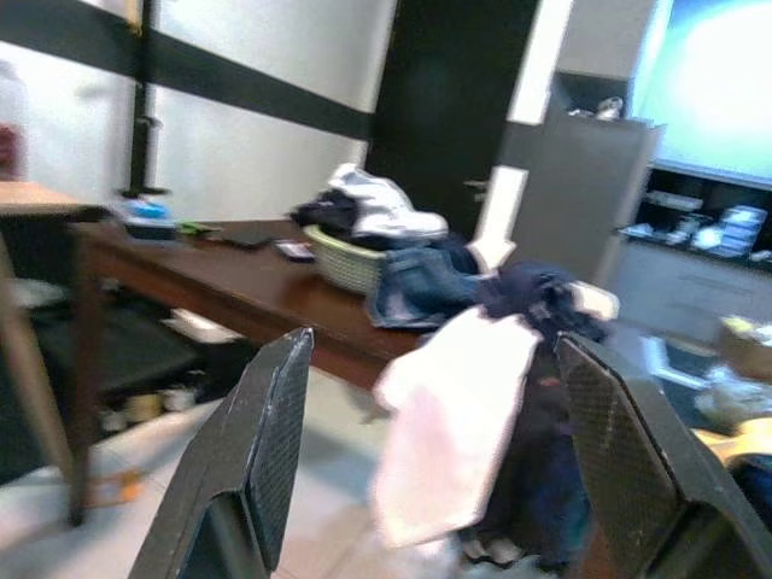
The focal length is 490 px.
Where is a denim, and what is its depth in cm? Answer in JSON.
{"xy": [422, 290], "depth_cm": 74.8}
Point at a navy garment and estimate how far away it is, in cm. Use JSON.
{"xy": [528, 288], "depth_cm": 69.1}
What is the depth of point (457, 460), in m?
0.575
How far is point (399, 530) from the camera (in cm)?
62.4
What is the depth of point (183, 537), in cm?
6.3
